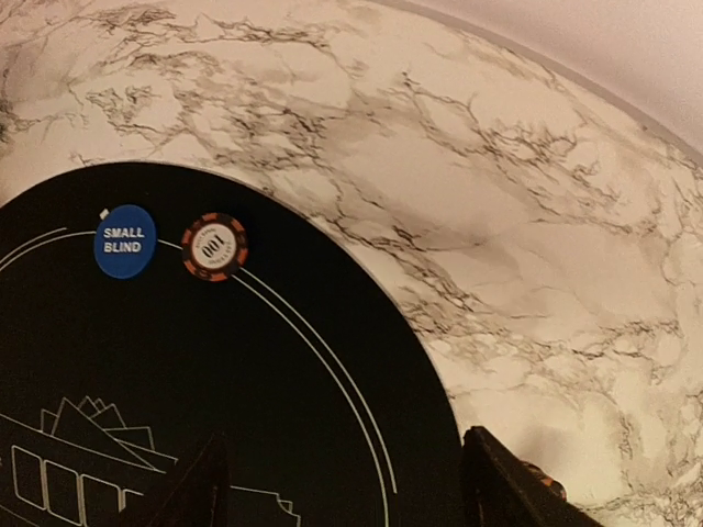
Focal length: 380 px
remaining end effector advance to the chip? 13.0 centimetres or so.
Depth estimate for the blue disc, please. Close to 21.8 centimetres.
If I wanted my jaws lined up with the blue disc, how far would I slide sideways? Looks like 14.0 centimetres to the left.
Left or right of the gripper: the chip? My answer: left.
